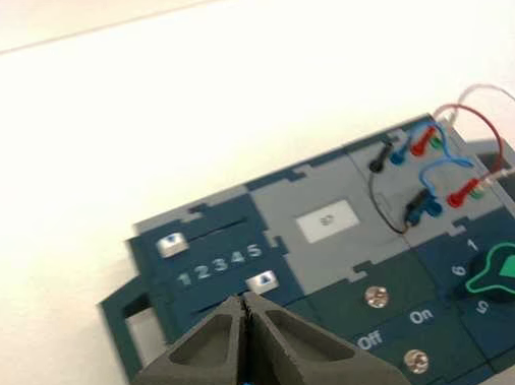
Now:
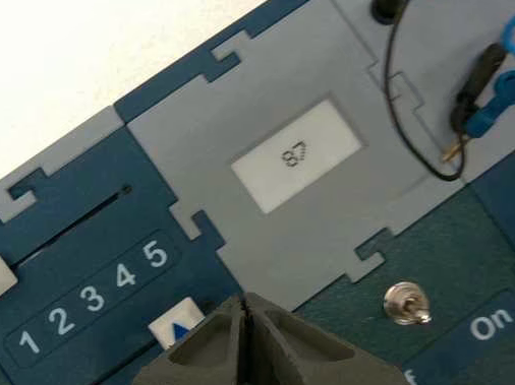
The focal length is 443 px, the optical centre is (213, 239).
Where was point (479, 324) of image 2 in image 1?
[415, 315]
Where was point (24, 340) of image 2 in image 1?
[182, 278]
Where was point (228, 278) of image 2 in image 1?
[287, 268]
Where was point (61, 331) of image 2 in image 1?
[201, 277]
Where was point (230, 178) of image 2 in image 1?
[294, 224]
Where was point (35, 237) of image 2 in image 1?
[197, 232]
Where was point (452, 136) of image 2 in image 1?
[403, 223]
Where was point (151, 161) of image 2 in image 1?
[258, 209]
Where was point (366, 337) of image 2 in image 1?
[355, 310]
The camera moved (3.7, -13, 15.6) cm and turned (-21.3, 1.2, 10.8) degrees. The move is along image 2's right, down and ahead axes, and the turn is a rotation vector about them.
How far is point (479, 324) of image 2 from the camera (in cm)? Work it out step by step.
Match in image 1: (415, 315)
Lens distortion: small
With the camera's turn undone = (415, 315) rotated by (21.3, -1.2, -10.8) degrees = (403, 110)
Parallax in y = 110 - 324 = -214 px
Pixels from centre = 110 - 239 = -129 px
Depth = (focal length × move down - pixels from centre × move ahead) / parallax = (443 × (-13) - (-129) × 15.6) / (-214) = (-5759 - (-2012.4)) / (-214) = -3746.6 / (-214) = 17.5 cm
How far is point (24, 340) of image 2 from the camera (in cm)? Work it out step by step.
Match in image 1: (182, 278)
Lens distortion: small
With the camera's turn undone = (182, 278) rotated by (21.3, -1.2, -10.8) degrees = (163, 117)
Parallax in y = 117 - 340 = -223 px
Pixels from centre = 117 - 239 = -122 px
Depth = (focal length × move down - pixels from centre × move ahead) / parallax = (443 × (-13) - (-122) × 15.6) / (-223) = (-5759 - (-1903.2)) / (-223) = -3855.8 / (-223) = 17.3 cm
